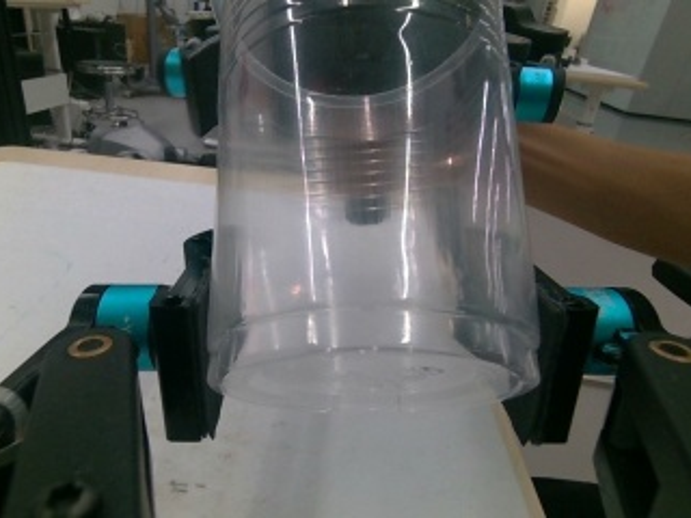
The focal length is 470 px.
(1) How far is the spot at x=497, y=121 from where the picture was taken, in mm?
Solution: 86 millimeters.
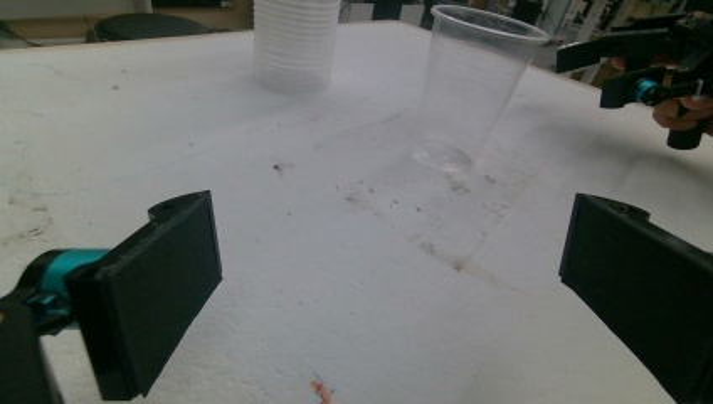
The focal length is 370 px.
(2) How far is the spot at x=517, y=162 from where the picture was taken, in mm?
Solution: 288 millimeters.
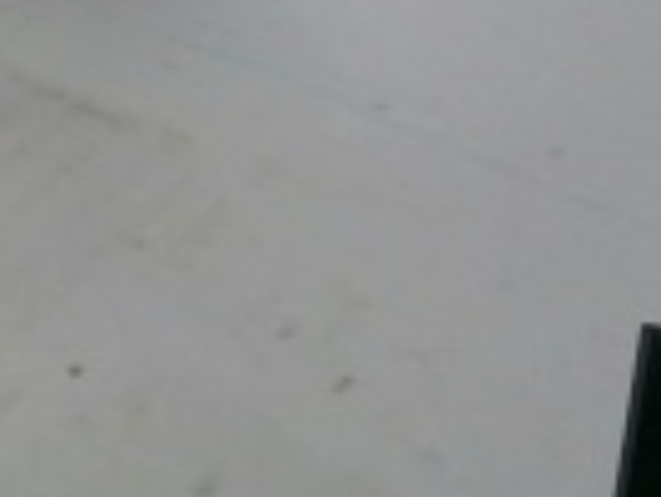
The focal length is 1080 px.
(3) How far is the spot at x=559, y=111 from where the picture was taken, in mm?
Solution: 260 millimeters.
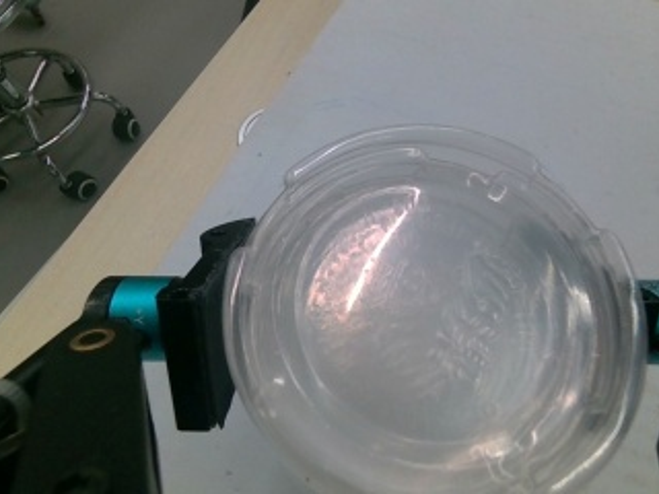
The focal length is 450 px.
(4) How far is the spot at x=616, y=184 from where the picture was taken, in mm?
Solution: 271 millimeters.
